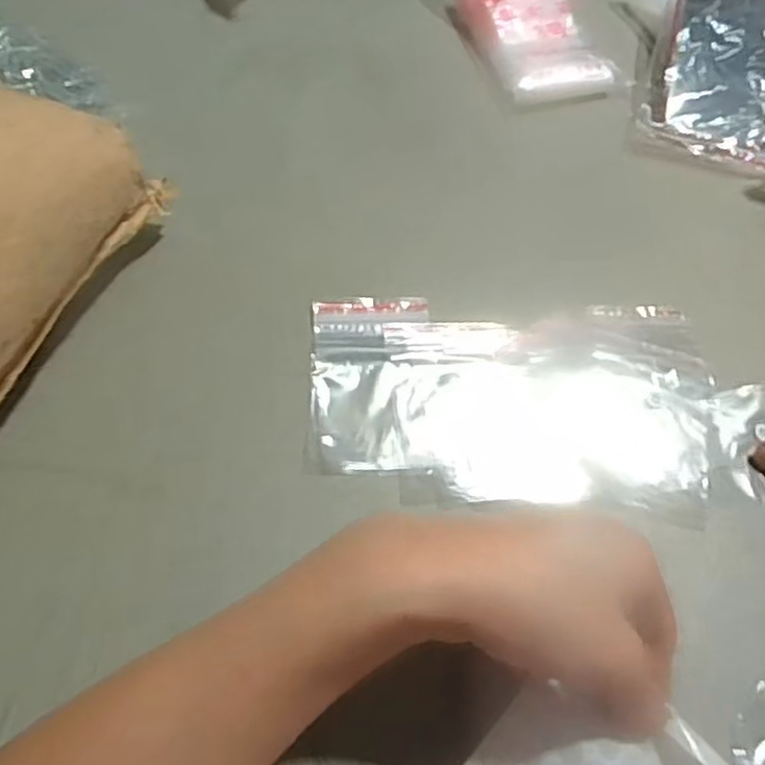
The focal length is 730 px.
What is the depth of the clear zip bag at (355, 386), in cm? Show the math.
Endpoints: (370, 297), (367, 472)
Real size ≈ 10.0 cm
Size in the image = sqrt((370 - 367)^2 + (472 - 297)^2) = 175 px
Depth = focal length * real size / size in the image = 730 * 10.0 / 175 = 41.7 cm
